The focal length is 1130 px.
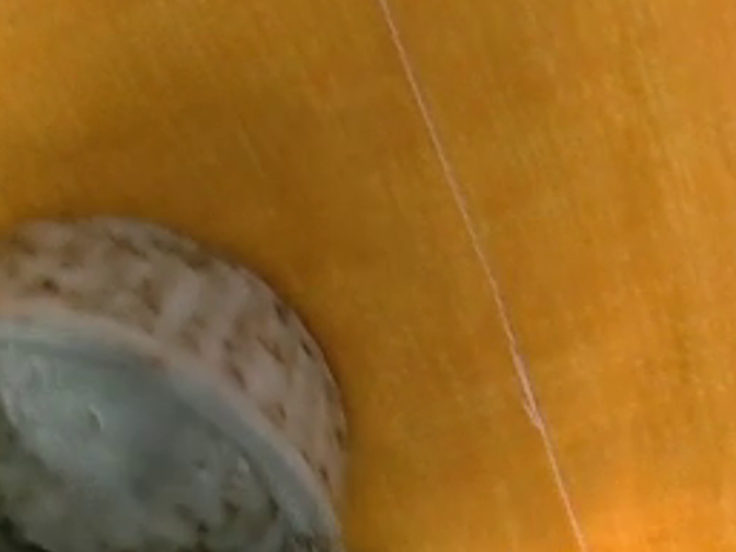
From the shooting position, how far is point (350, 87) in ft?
0.449

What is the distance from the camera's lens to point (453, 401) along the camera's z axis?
0.499 ft

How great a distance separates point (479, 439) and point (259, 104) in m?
0.054

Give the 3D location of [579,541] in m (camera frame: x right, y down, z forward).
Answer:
(0.031, 0.038, 0.160)

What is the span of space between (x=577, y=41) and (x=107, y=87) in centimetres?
5.6

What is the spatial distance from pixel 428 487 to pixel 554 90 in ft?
0.189

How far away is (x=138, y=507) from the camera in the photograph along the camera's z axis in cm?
15.9

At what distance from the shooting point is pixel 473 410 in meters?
0.153

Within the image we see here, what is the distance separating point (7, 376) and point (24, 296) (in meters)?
0.040

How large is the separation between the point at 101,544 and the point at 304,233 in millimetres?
58

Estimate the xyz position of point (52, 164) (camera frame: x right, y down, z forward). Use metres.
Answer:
(-0.040, -0.014, 0.143)

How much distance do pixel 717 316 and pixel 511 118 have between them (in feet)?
0.122

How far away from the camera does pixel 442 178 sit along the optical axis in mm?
140

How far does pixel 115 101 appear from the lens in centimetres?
13.9

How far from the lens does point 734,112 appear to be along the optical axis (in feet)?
0.443

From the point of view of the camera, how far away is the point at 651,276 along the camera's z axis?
0.144 m

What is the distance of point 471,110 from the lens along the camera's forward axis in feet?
0.450

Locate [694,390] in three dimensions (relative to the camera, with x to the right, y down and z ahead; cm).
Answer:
(4.3, 1.5, 14.9)
